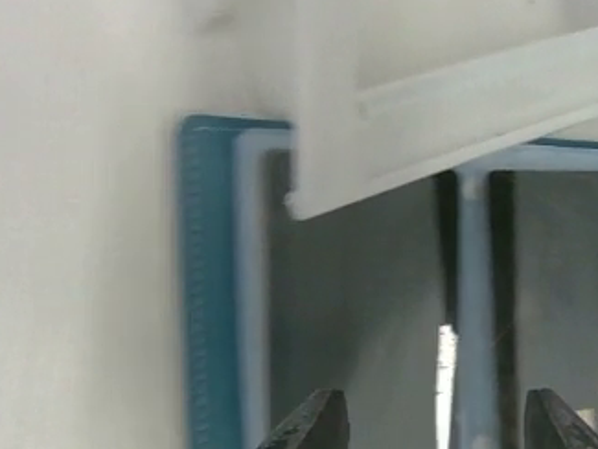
**Please determine how far apart the spot at pixel (37, 140) and the spot at pixel (563, 195) are. Report lengths in m.**
0.136 m

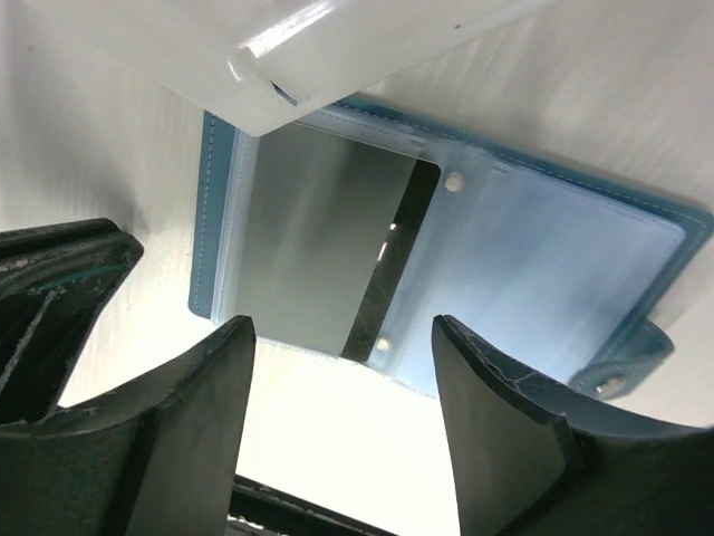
**Please determine how far apart the spot at pixel (688, 271) and the spot at pixel (343, 211) are. Report lengths in m.**
0.115 m

